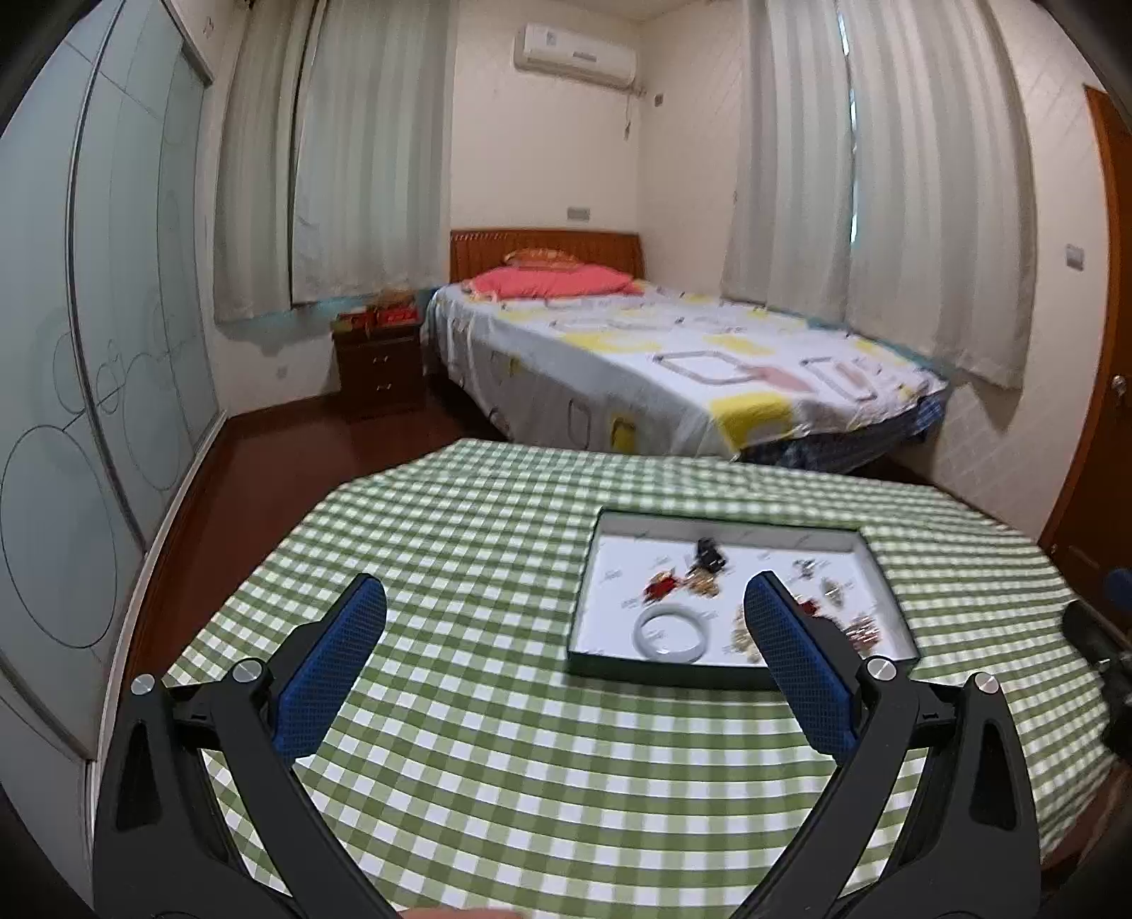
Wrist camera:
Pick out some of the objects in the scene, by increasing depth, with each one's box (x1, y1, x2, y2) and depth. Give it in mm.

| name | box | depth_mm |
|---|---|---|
| white ring | [633, 603, 708, 664] | 351 |
| shallow white tray | [567, 510, 918, 688] | 428 |
| black hair clip | [695, 537, 727, 574] | 449 |
| bed | [424, 230, 947, 472] | 862 |
| brown wooden nightstand | [333, 322, 426, 417] | 2039 |
| red pillow | [466, 264, 641, 300] | 2100 |
| red pillow | [503, 248, 583, 271] | 2224 |

